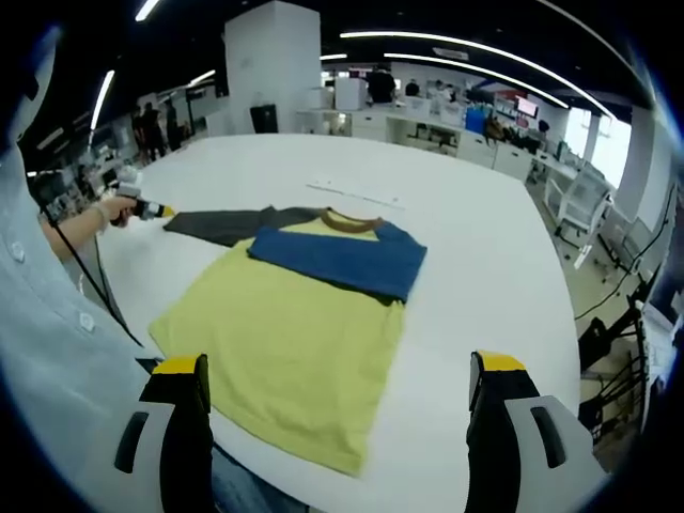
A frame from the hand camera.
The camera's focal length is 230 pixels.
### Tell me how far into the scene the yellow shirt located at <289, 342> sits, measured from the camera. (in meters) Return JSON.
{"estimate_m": 0.275}

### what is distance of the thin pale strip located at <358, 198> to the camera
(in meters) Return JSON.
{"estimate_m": 0.558}

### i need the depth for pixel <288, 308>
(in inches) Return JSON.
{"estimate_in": 12.4}

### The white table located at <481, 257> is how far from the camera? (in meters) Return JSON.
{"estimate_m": 0.390}

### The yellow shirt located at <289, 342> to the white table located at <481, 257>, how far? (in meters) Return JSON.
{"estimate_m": 0.386}

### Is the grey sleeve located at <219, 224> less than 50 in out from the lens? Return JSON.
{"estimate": true}

